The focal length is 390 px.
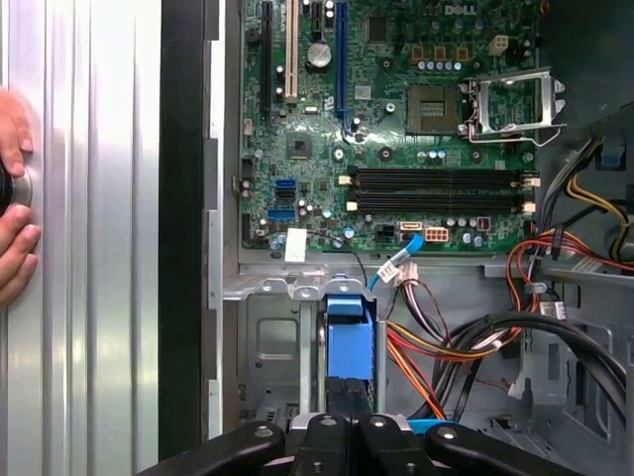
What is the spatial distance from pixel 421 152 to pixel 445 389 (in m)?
0.19

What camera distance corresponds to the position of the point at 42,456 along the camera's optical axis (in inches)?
13.59

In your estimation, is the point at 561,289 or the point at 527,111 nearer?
the point at 561,289

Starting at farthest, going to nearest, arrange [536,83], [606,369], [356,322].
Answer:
[536,83]
[606,369]
[356,322]

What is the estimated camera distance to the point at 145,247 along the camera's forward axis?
0.34 m

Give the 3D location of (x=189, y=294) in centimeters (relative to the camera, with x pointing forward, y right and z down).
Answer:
(17.1, -5.6, 2.2)

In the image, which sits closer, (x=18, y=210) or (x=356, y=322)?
(x=356, y=322)

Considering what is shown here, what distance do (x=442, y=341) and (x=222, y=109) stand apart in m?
0.23

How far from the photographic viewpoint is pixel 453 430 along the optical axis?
0.11 metres

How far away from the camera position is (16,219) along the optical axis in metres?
0.33

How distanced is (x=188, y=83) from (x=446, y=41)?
0.818ft

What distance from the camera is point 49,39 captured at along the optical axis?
0.34 metres

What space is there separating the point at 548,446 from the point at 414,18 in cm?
36.6

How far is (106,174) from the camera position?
345mm

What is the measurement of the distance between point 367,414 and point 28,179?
0.36m

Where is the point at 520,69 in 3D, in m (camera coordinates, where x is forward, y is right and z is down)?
(0.328, 0.172, -0.146)

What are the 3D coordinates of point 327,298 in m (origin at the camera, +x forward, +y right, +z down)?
(0.191, 0.005, 0.027)

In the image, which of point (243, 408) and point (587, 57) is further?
point (243, 408)

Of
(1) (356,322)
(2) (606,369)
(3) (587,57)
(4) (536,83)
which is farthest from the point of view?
(4) (536,83)

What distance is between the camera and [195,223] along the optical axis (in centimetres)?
17.1

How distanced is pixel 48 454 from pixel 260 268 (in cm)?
25.5

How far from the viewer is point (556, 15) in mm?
309

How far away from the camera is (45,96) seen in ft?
1.13
